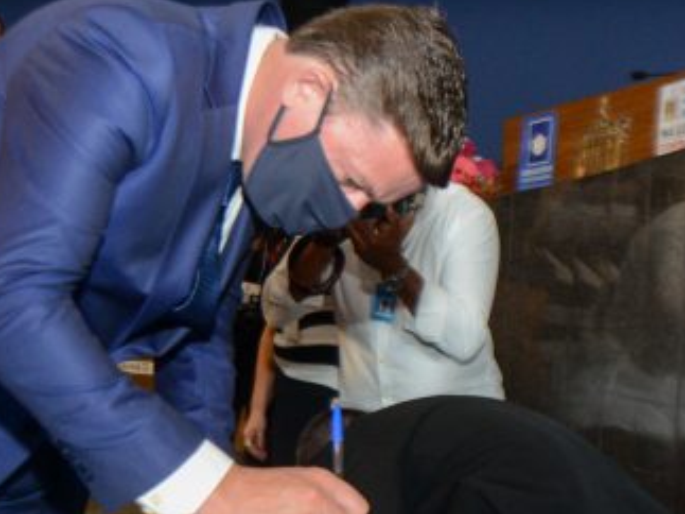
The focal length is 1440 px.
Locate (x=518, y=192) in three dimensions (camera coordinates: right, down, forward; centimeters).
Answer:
(50, -19, 420)

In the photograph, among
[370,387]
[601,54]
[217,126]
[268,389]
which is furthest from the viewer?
[601,54]

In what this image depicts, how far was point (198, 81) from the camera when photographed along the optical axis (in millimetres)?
1375

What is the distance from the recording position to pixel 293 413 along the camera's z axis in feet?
12.4

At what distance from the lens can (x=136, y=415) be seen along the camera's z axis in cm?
121

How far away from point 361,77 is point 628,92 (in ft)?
8.53

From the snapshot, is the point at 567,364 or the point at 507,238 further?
the point at 507,238

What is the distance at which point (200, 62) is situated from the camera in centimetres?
139

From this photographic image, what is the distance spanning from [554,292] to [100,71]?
2.61 meters

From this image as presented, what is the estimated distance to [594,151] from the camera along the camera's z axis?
4.06 meters

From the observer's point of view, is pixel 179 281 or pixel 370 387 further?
pixel 370 387

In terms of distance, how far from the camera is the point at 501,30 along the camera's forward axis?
822 cm

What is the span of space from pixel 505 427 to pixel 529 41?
6265 mm

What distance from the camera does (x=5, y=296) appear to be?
120 centimetres

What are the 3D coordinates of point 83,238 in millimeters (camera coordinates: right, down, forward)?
(-223, -16, 1231)

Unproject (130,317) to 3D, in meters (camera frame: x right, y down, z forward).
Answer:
(-0.22, 0.06, 1.50)

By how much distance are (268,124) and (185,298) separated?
8.4 inches

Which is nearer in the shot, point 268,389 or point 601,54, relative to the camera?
point 268,389

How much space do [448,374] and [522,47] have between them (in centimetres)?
524

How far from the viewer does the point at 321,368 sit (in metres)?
3.72

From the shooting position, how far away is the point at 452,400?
87.2 inches

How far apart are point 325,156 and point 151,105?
0.62 ft

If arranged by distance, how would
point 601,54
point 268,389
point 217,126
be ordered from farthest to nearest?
point 601,54 > point 268,389 > point 217,126
